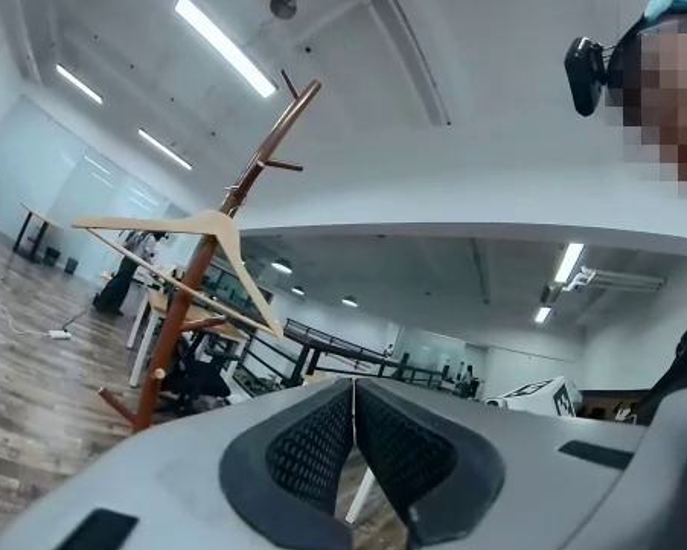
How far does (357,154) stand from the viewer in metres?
2.709

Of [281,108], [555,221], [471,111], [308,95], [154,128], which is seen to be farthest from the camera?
[154,128]

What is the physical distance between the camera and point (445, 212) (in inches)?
65.05

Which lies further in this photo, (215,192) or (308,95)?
(215,192)

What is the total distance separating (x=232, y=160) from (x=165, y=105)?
1.851 meters

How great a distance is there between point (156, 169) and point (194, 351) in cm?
470.9

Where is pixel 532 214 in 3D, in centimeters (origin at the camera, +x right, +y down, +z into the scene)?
(125.5, -39.8, 124.0)

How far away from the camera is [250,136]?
3603 mm

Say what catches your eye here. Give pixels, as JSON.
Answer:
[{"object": "rack", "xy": [265, 162]}, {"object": "hanger", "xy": [218, 227]}]

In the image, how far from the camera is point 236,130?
3.573 m

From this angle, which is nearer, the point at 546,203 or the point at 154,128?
the point at 546,203

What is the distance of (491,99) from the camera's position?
1588 millimetres

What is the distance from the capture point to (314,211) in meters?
2.727

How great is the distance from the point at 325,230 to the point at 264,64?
229.4 cm

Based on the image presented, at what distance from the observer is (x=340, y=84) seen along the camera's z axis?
2.187m

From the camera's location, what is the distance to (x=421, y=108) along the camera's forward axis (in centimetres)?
197.9

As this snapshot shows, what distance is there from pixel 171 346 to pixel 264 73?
2.273 metres

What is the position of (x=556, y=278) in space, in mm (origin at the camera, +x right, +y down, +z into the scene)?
(3186, 72, 2700)
